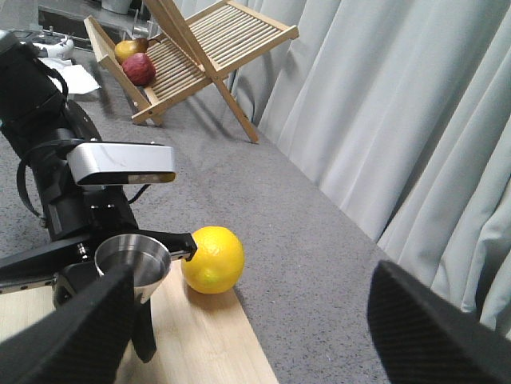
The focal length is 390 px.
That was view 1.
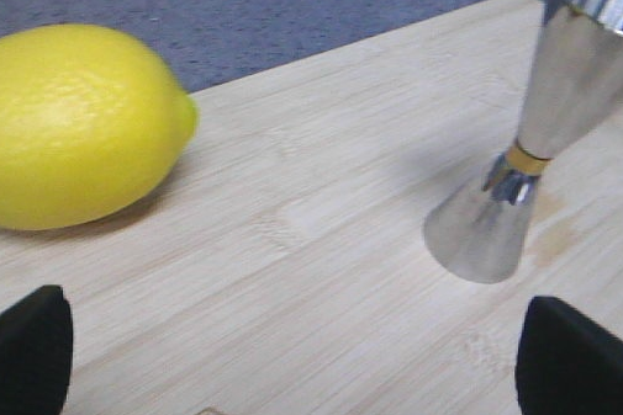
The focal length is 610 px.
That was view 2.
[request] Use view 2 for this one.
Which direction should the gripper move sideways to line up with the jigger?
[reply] right
